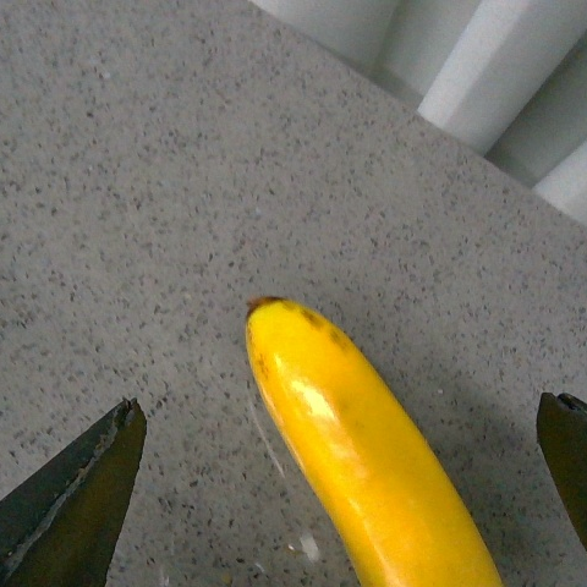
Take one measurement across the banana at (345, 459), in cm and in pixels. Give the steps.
Real span ≈ 3.7 cm
Endpoints: (308, 480), (413, 423)
Span in pixels = √((413 − 308)² + (480 − 423)²) = 119 px
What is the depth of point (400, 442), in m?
0.143
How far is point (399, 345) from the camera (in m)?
0.197
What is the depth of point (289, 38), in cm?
26.1
